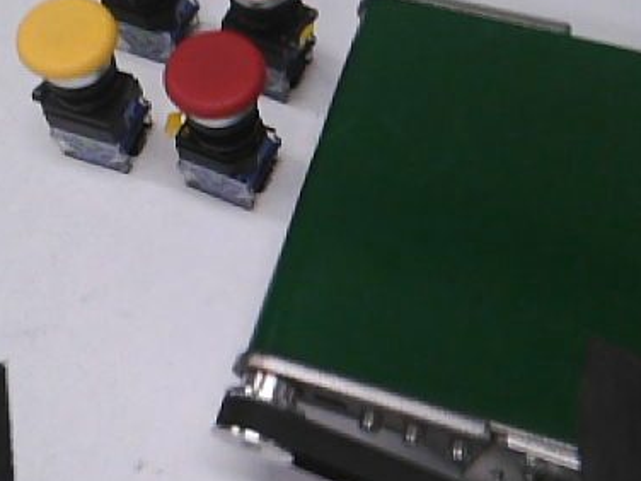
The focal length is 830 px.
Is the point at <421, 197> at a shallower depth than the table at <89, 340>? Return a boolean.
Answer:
True
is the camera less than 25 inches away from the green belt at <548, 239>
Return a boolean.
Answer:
True
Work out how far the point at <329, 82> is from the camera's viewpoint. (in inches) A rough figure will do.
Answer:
16
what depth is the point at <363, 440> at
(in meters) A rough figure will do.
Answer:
0.27
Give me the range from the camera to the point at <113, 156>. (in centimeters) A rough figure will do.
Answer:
36
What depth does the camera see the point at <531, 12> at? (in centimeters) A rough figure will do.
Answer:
41
